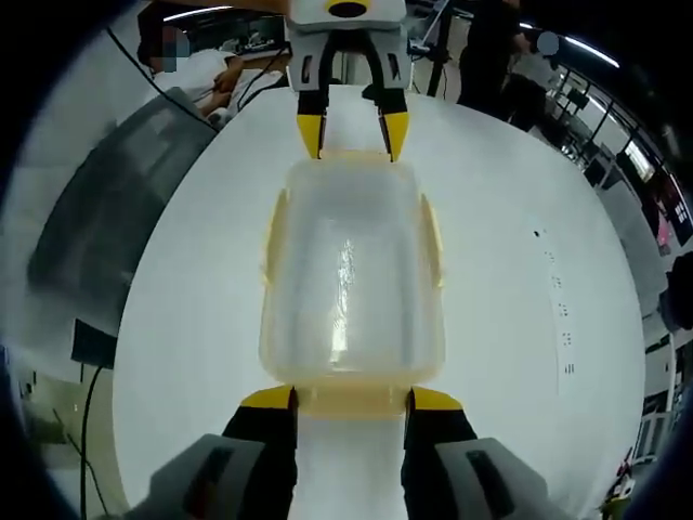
Measured from the camera, the closer of the surface at 355,102 and the surface at 530,290 is the surface at 530,290.
From the surface at 530,290 to the surface at 420,289 it is 164 mm.
Compared with the surface at 420,289, the surface at 491,170 is farther from the lens by 115 mm.
A string stretched from the surface at 508,184 to the surface at 453,333 would measure 308 mm.
The depth of the surface at 508,184 is 310 mm.
Measured from the camera, the surface at 453,333 is 200 mm away.
The surface at 355,102 and the surface at 326,347 are 516 mm apart.
